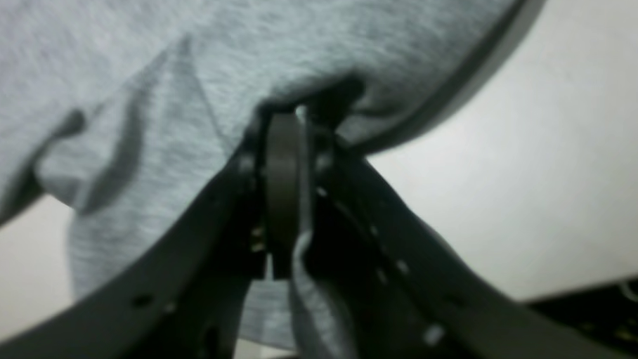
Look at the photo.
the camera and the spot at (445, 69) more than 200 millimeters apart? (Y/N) N
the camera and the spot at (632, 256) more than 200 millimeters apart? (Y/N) N
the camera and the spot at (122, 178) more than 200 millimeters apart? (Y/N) N
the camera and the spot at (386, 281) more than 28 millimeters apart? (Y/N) Y
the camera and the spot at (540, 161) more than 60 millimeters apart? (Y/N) Y
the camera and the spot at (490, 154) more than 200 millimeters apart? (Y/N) N
